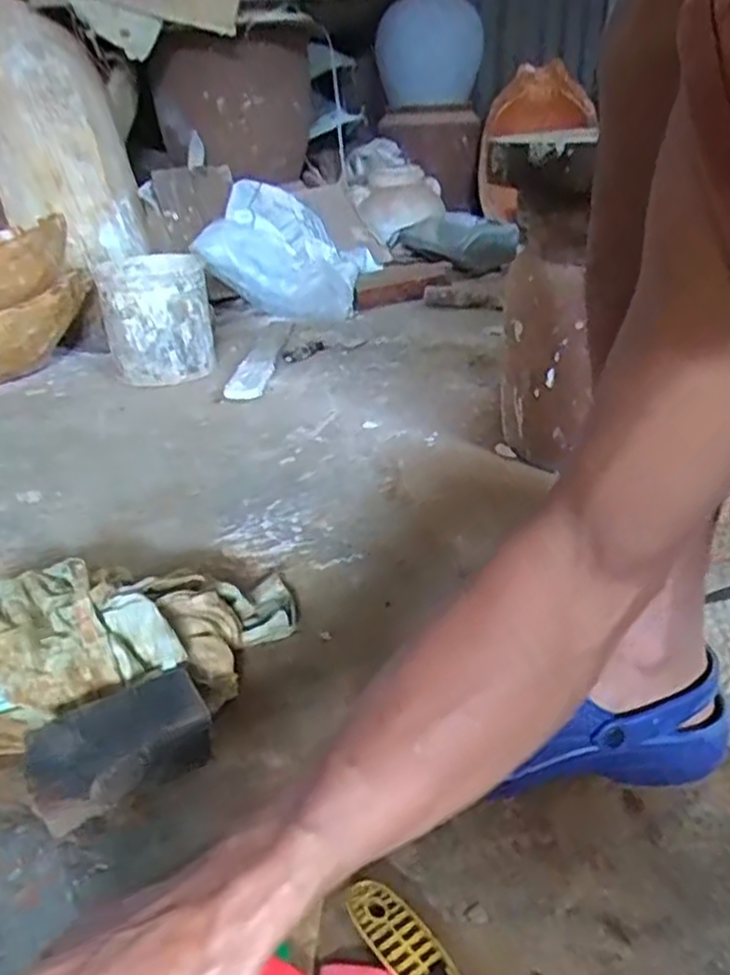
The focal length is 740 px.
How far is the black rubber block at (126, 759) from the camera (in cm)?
52.2
